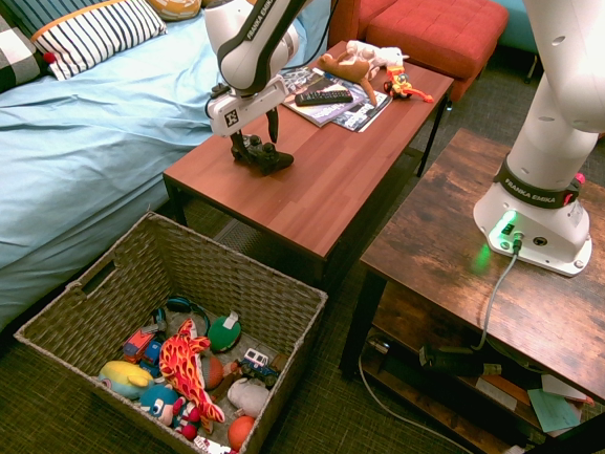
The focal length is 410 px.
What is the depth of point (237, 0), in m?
0.749
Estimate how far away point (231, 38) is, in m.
0.772
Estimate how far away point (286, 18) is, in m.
0.630
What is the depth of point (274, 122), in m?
0.980
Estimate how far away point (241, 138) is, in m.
0.926
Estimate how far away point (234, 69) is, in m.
0.700
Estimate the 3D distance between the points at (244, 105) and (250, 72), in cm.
19.6
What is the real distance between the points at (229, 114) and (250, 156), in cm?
13.0
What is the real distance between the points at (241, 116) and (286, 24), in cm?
29.5
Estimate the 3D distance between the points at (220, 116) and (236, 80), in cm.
15.4
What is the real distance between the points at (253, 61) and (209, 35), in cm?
16.5
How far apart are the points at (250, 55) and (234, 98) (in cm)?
19.0
